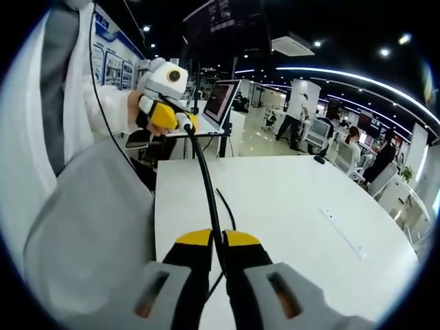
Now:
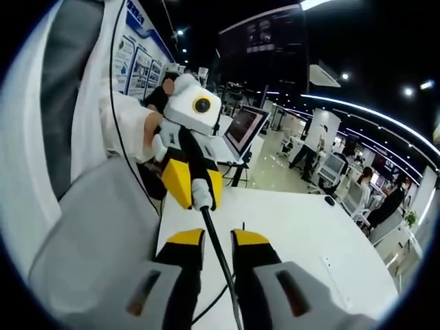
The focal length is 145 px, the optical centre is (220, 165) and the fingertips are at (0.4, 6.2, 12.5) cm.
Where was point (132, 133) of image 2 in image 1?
[116, 112]
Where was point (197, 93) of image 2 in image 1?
[169, 67]
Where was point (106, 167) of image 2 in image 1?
[97, 148]
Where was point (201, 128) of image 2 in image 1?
[175, 95]
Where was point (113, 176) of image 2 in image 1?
[103, 156]
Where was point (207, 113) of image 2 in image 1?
[178, 81]
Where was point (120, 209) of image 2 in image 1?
[113, 187]
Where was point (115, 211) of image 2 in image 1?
[108, 189]
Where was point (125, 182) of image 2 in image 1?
[116, 162]
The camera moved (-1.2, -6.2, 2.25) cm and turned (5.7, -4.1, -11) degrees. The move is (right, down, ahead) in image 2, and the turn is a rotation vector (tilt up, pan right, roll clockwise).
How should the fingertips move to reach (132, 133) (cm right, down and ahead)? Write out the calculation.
Match in image 1: (116, 112)
Lens distortion: too large to triangulate
Depth: about 24.0 cm
Right of the camera: about -17.0 cm
Down from the camera: about -6.3 cm
From the fingertips = (right, down, depth) - fingertips = (-17.0, -6.3, 24.0) - (0.4, 6.2, 12.5) = (-17.4, -12.5, 11.5) cm
Would closing now pinch that exact spot? no
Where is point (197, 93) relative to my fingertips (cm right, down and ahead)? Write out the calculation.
Match in image 1: (169, 67)
Lens distortion: too large to triangulate
Depth: about 17.9 cm
Right of the camera: about -3.0 cm
Down from the camera: about -9.8 cm
From the fingertips = (right, down, depth) - fingertips = (-3.0, -9.8, 17.9) - (0.4, 6.2, 12.5) = (-3.4, -16.0, 5.4) cm
Would closing now pinch that exact spot? no
